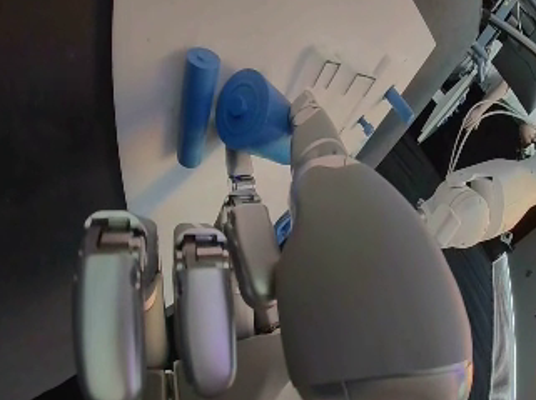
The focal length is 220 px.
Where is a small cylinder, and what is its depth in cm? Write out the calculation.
Position in the image: (197, 109)
Edges: (189, 167), (204, 48)
Span in pixels = sqrt((204 - 189)^2 + (167 - 48)^2) = 120 px
Real span ≈ 4.9 cm
Depth = focal length * real span / span in pixels = 220 * 4.9 / 120 = 9.0 cm
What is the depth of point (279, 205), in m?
0.315
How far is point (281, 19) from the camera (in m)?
0.103
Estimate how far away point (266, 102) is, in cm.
10.1
